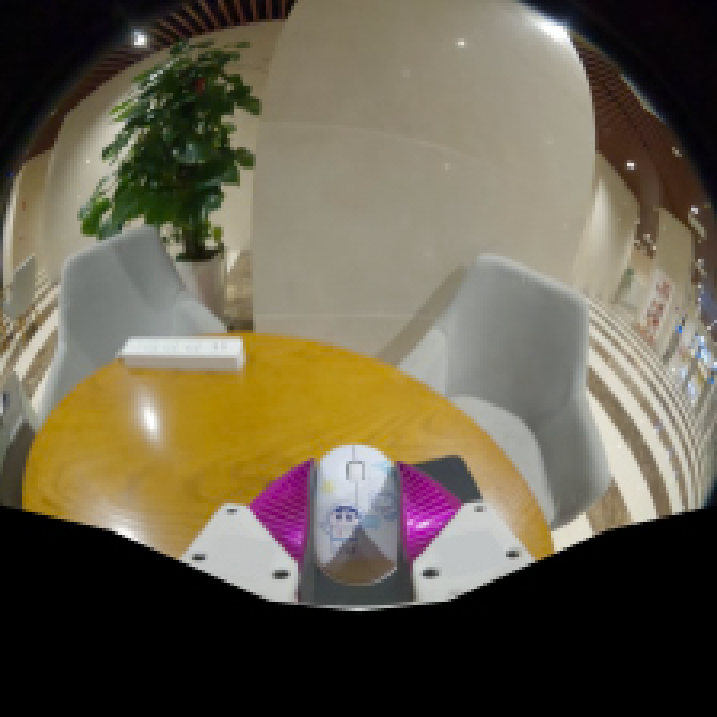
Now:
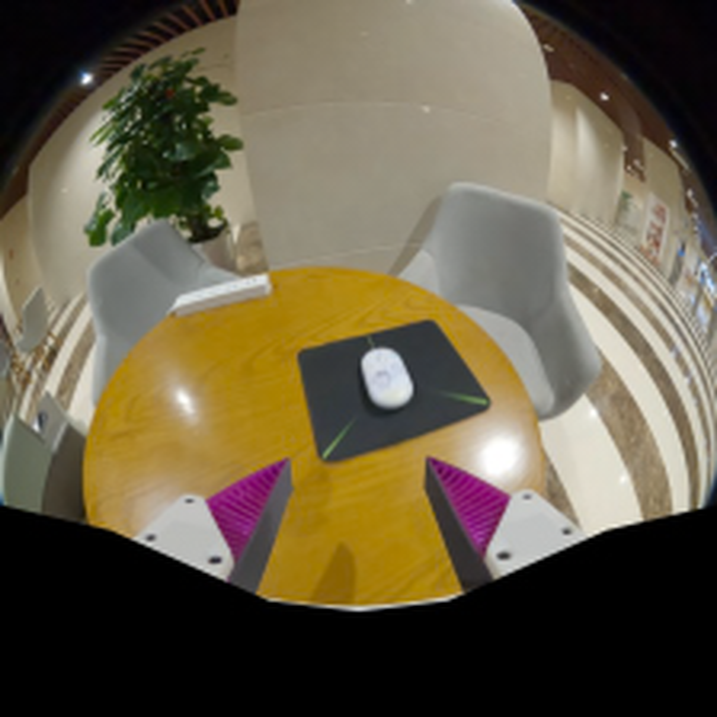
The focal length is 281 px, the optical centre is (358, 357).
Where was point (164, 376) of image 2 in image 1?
[94, 452]
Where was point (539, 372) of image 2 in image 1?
[541, 482]
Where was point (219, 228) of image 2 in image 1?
[214, 251]
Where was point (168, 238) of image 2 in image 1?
[151, 251]
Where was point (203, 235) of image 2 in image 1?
[196, 254]
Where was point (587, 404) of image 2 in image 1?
hidden
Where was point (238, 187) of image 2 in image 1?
[243, 209]
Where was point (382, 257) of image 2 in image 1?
[385, 326]
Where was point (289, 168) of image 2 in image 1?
[301, 199]
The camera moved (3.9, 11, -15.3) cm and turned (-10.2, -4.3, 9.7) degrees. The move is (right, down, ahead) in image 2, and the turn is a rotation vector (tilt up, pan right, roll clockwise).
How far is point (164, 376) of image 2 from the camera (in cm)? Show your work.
In image 1: (94, 452)
Lens distortion: too large to triangulate
Depth ≈ 42.7 cm
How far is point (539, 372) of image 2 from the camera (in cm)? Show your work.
In image 1: (541, 482)
Lens distortion: too large to triangulate
Depth ≈ 79.8 cm
